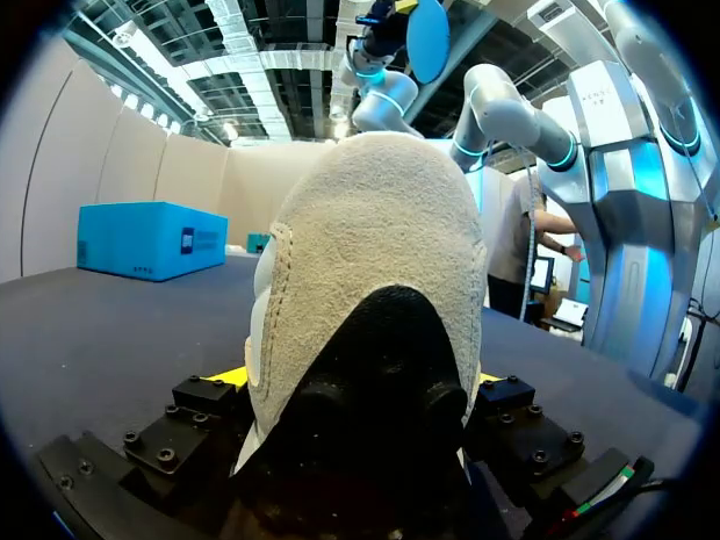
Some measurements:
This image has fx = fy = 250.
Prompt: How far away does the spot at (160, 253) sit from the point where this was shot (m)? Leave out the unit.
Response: 0.32

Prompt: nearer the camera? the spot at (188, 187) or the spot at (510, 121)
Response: spot at (510, 121)

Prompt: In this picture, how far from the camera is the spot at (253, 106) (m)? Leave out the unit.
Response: 4.00

